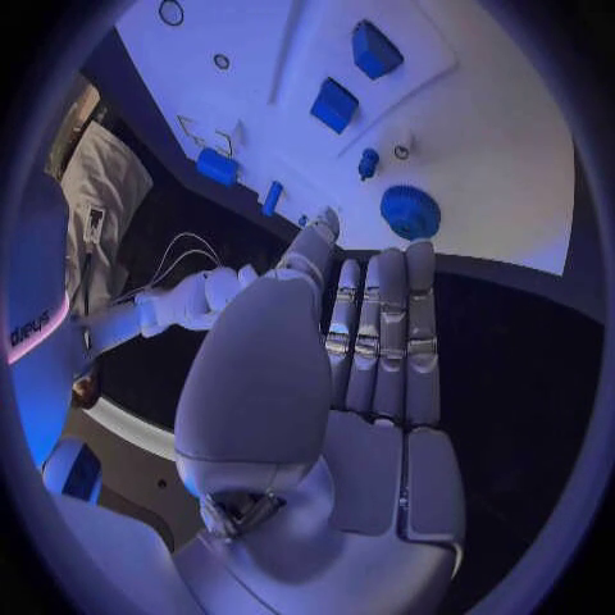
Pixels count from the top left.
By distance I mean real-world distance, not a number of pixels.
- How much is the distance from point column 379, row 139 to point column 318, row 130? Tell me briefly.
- About 0.048 m, straight-line.
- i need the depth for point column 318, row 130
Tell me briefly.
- I'd say 0.108 m.
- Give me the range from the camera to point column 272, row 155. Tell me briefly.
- Roughly 0.167 m from the viewpoint.
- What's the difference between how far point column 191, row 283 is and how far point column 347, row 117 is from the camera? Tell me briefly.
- Depth difference is 0.275 m.
